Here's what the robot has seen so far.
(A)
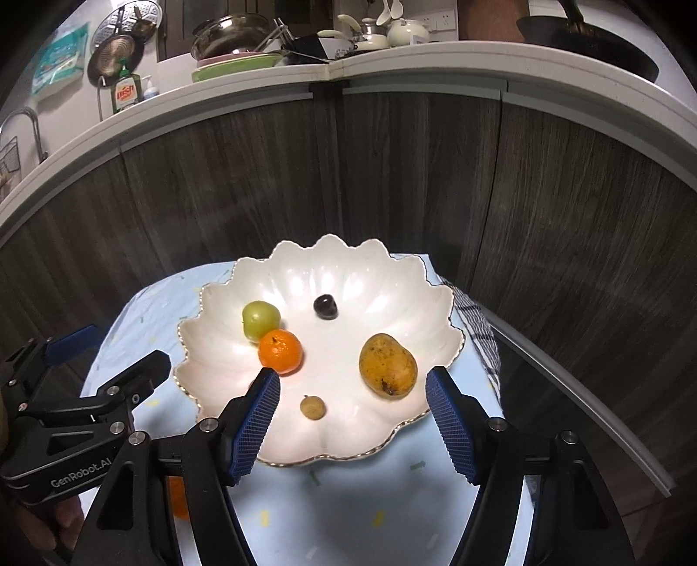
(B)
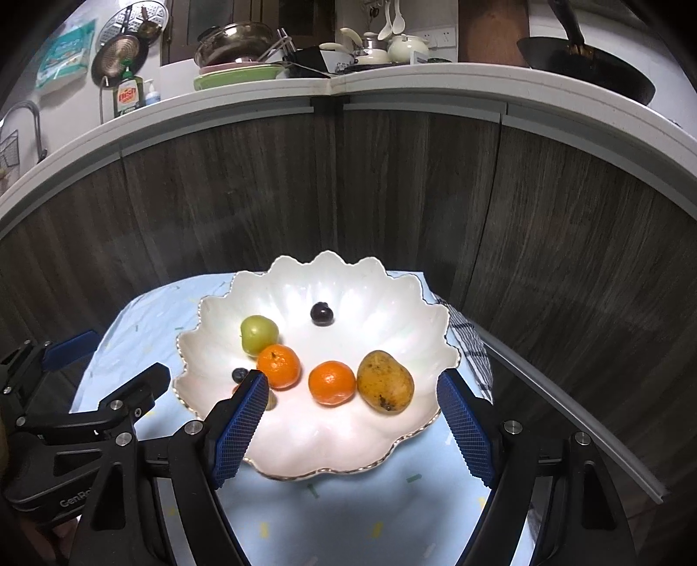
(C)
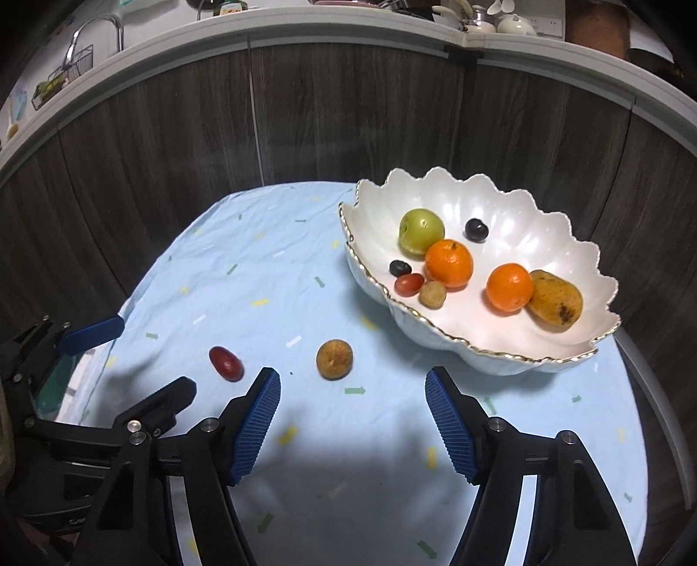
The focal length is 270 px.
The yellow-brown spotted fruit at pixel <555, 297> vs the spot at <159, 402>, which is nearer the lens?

spot at <159, 402>

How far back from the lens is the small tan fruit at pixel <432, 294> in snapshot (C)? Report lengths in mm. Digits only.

219

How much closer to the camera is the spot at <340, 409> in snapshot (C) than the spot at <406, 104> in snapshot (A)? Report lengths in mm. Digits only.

160

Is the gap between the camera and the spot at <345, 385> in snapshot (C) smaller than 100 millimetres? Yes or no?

no

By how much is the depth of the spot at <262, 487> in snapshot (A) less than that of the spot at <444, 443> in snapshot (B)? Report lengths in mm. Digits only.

34

